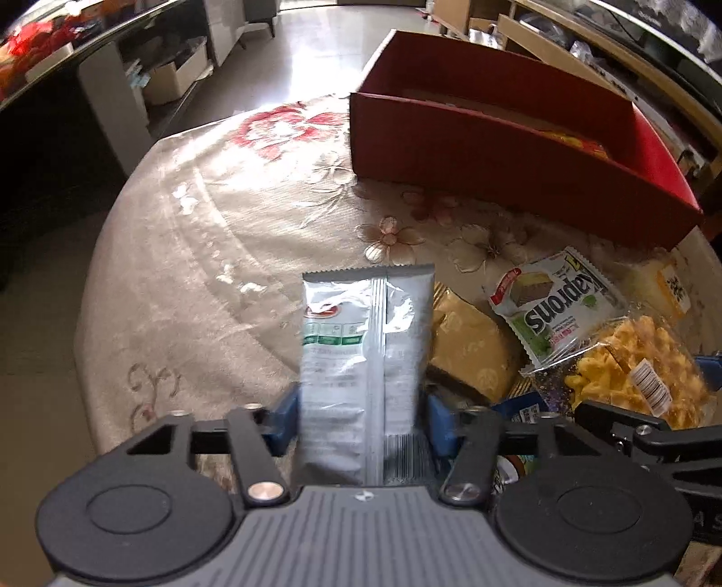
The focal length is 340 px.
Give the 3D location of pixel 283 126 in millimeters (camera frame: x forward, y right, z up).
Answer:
(259, -72, 166)

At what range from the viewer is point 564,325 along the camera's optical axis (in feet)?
0.49

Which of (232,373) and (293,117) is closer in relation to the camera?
(232,373)

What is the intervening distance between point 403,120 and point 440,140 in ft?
0.09

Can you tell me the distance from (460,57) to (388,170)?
0.18 metres

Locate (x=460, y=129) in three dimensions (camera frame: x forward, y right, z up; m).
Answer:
(0.173, 0.058, 0.110)

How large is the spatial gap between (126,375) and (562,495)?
209 mm

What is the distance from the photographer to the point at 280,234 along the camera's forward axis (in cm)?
20.3

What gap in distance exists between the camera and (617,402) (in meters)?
0.11

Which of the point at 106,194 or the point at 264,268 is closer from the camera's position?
the point at 264,268

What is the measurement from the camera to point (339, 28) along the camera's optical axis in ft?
4.06

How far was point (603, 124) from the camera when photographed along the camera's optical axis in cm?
25.7

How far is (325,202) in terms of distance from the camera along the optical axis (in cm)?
21.6

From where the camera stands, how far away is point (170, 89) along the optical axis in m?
0.55

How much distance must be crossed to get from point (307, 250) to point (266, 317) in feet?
0.16

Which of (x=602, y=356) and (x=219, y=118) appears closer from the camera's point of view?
(x=602, y=356)

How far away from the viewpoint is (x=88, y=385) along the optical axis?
155 millimetres

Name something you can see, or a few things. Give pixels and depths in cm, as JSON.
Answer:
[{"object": "floral tablecloth", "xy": [203, 253], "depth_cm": 19.6}, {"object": "silver snack packet", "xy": [366, 361], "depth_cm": 13.8}]
